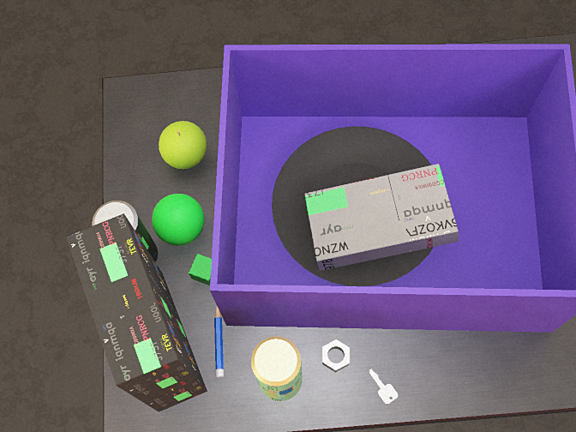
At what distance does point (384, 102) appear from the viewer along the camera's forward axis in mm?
1032

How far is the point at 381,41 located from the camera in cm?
217.5

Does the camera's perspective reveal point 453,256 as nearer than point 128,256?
No

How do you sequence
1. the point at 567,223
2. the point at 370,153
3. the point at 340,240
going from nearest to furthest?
the point at 567,223 < the point at 340,240 < the point at 370,153

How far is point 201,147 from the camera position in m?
1.018

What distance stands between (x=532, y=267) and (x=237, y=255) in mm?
373

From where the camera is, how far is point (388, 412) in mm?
935

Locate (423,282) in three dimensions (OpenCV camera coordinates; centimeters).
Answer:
(17.1, 8.4, 98.7)

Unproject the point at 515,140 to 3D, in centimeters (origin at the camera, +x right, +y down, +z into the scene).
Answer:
(30.4, -10.1, 105.2)

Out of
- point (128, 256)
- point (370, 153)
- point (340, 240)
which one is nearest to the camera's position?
point (128, 256)

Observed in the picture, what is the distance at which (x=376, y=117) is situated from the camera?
1.070m

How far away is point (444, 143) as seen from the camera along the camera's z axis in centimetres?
105.3

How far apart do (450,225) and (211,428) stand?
1.234 ft

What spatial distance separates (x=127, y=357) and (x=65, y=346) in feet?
4.051

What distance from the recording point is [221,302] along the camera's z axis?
2.834 feet

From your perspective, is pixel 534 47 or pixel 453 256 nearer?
pixel 534 47

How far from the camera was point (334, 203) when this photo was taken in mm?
984

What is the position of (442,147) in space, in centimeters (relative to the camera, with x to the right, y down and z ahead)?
(20.7, -9.1, 105.1)

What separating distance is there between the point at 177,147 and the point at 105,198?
12.8 centimetres

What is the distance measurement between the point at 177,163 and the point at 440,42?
1.347m

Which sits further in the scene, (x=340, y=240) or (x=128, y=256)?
(x=340, y=240)

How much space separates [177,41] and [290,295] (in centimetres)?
151.7

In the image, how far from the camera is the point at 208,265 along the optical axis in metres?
0.977
